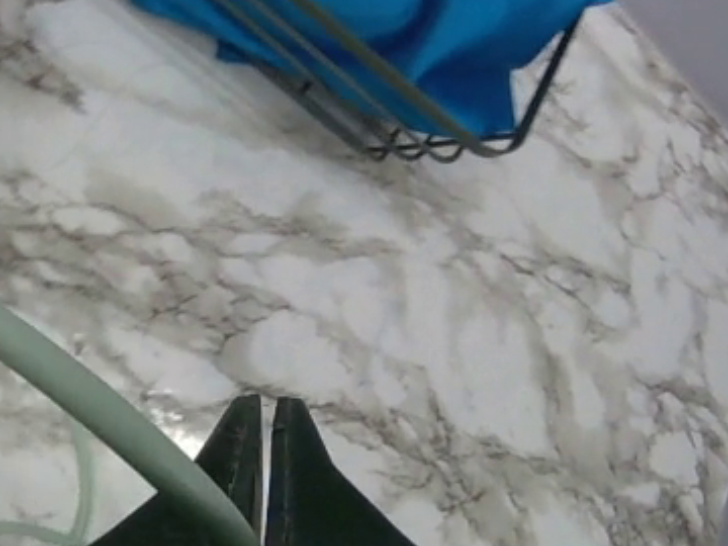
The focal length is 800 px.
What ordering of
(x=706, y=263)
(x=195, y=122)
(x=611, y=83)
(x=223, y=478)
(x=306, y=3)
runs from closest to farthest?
1. (x=223, y=478)
2. (x=306, y=3)
3. (x=195, y=122)
4. (x=611, y=83)
5. (x=706, y=263)

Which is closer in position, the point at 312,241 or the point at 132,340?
the point at 132,340

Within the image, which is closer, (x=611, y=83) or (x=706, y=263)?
(x=611, y=83)

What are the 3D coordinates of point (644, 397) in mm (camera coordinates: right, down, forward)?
(205, 92, 599)

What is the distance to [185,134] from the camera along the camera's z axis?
0.419m

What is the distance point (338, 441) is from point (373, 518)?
1.227ft

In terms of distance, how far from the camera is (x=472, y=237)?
52.3 centimetres

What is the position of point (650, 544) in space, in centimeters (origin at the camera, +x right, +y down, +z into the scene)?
(20.7, 19.8, 58.7)

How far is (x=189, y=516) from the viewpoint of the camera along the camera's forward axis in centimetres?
8.4

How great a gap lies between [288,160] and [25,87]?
14.6 cm

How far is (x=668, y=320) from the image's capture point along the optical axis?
622 millimetres

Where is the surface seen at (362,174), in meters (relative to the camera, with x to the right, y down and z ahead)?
(-0.001, -0.059, 0.481)

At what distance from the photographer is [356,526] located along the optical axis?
82mm

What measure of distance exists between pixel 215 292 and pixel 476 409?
19.1cm

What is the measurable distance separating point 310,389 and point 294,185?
11.6 centimetres

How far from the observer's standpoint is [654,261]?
2.035 feet

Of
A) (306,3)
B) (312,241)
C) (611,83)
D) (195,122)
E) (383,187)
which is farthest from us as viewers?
(611,83)

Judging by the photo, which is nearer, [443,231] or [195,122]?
[195,122]

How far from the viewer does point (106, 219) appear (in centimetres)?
39.1

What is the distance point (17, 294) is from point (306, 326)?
15.8 centimetres

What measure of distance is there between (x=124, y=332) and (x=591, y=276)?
34.1 centimetres

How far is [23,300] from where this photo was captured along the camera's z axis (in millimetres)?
365

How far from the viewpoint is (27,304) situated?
366 millimetres
